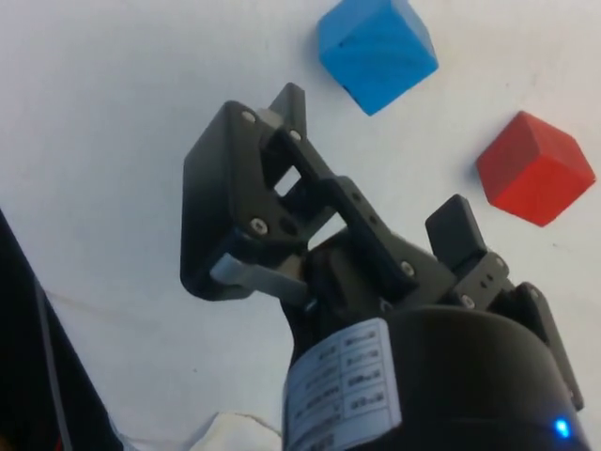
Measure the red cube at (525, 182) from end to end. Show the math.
Real size: about 6.9 cm
Endpoints: (502, 209), (567, 135)
Apparent size = sqrt((567 - 502)^2 + (209 - 135)^2) = 98 px
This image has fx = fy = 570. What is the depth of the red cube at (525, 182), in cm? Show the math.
Depth = focal length * real size / apparent size = 570 * 6.9 / 98 = 40.1 cm
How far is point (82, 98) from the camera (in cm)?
40.3
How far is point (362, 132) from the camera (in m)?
0.412
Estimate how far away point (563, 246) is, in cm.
48.1
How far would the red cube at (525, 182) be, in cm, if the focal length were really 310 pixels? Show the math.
Depth = focal length * real size / apparent size = 310 * 6.9 / 98 = 21.8 cm
